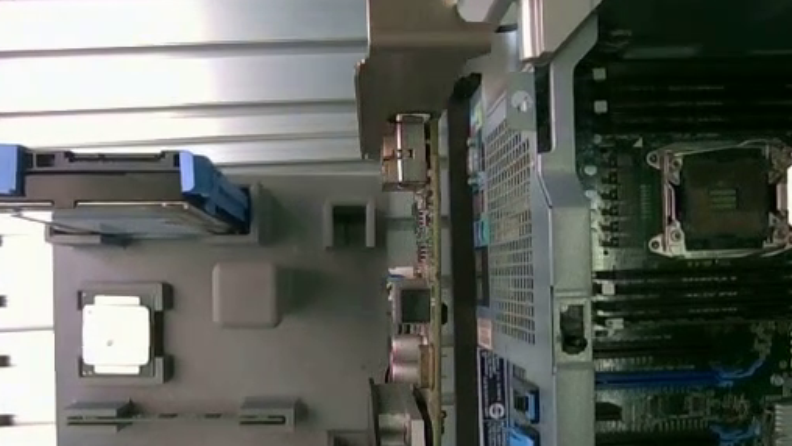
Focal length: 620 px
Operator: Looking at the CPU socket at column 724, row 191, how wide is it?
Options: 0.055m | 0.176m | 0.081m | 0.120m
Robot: 0.081m
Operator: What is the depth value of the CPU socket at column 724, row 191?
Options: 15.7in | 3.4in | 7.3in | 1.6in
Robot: 15.7in
